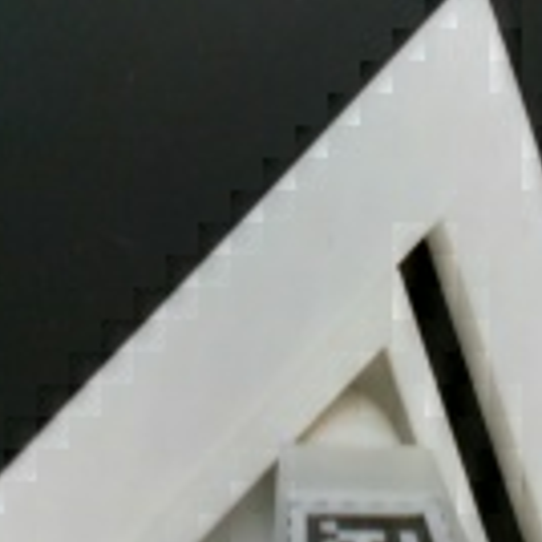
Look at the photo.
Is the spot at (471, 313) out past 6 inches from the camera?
no

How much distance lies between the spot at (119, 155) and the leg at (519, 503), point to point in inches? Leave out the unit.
3.9

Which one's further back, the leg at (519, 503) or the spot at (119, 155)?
spot at (119, 155)

